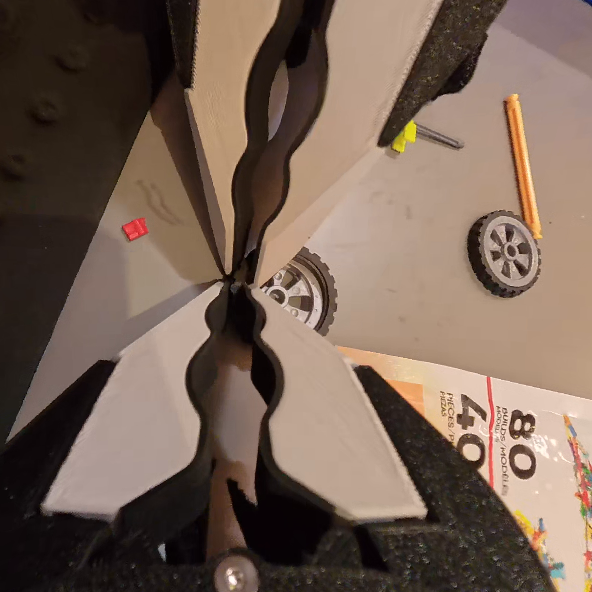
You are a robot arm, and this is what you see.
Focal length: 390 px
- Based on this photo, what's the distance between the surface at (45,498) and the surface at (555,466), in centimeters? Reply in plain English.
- distance from the surface at (45,498) to the surface at (555,466) is roughly 23.8 centimeters
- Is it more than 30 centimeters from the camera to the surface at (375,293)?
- No.
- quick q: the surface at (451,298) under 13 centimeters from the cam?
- No.
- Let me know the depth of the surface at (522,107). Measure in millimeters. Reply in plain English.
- The surface at (522,107) has a depth from the camera of 270 millimeters.
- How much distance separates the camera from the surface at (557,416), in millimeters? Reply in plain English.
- Relative to the camera, the surface at (557,416) sits at a depth of 223 millimeters.
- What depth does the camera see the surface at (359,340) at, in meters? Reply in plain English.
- The distance from the camera to the surface at (359,340) is 0.182 meters.
